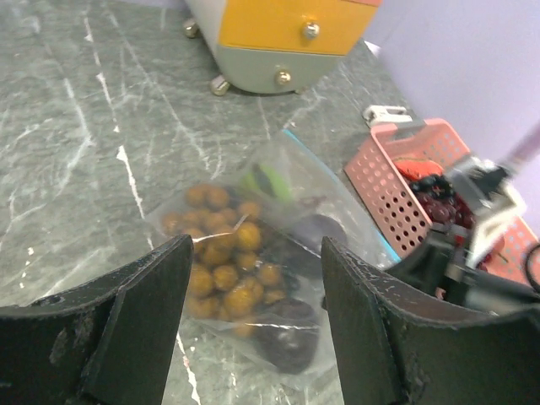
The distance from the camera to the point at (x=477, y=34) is 0.629 m.
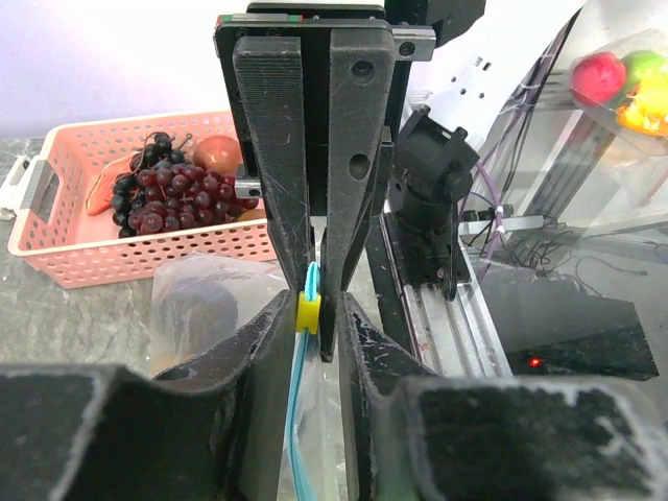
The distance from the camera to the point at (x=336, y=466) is 0.365 m.
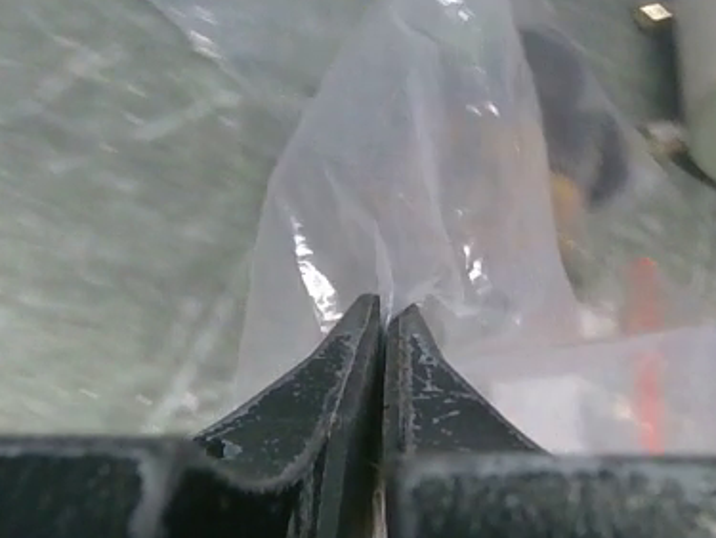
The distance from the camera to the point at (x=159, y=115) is 0.378 m.
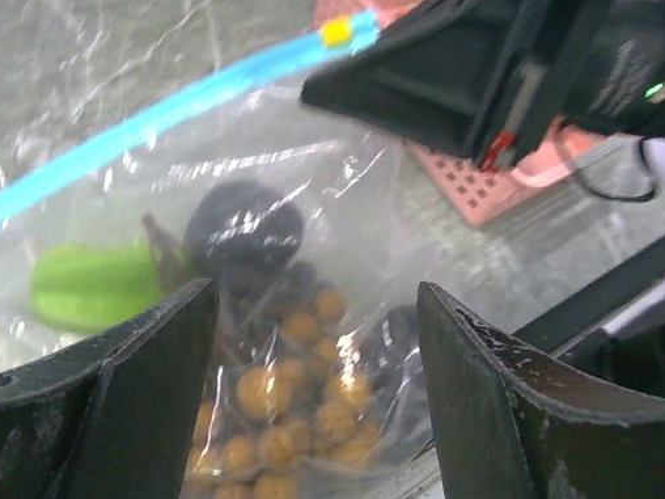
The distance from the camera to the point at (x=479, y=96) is 0.213 m.
